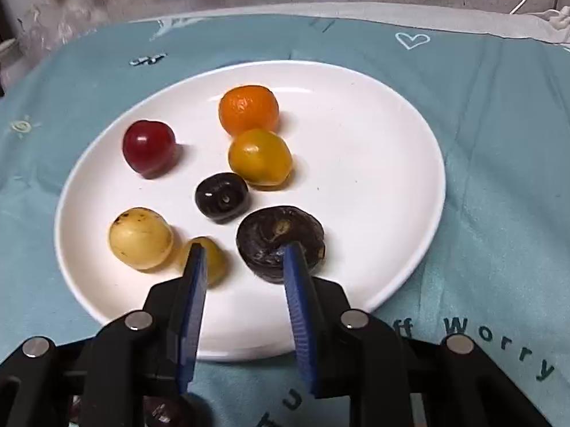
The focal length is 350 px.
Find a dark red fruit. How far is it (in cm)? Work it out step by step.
Position in the image: (148, 143)
Endpoints: (149, 120), (149, 176)
Apparent size = 176 - 120 = 56 px
Actual size ≈ 4.2 cm
Distance from the camera = focal length · actual size / apparent size = 350 · 4.2 / 56 = 26.2 cm
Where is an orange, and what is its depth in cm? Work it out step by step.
Position in the image: (247, 106)
Endpoints: (219, 114), (278, 105)
Apparent size = √((278 - 219)² + (114 - 105)²) = 60 px
Actual size ≈ 4.5 cm
Distance from the camera = focal length · actual size / apparent size = 350 · 4.5 / 60 = 26.2 cm
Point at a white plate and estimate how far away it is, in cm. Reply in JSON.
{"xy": [368, 164], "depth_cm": 23.3}
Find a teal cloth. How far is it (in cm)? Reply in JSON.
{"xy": [544, 171], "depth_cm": 18.6}
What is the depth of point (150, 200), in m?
0.254
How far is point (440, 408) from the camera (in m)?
0.052
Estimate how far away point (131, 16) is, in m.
1.118
